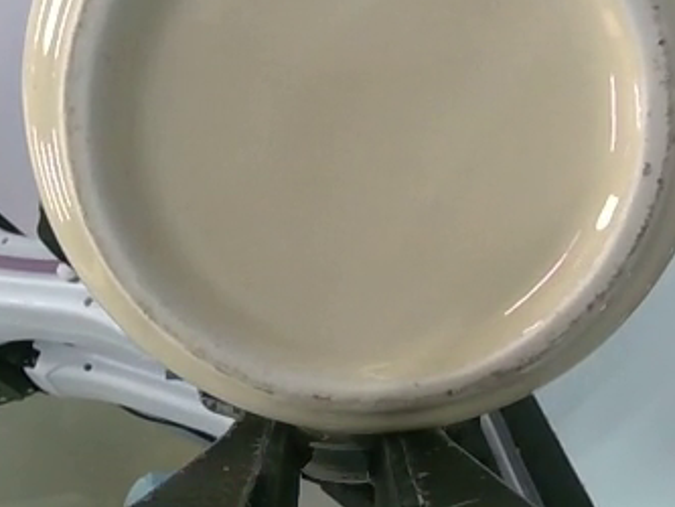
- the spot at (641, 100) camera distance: 93 millimeters
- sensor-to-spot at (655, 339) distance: 514 millimeters
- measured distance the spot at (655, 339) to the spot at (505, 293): 458 millimeters
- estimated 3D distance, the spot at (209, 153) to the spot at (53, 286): 376 millimeters
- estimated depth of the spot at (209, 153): 99 millimeters
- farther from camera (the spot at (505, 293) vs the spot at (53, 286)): the spot at (53, 286)
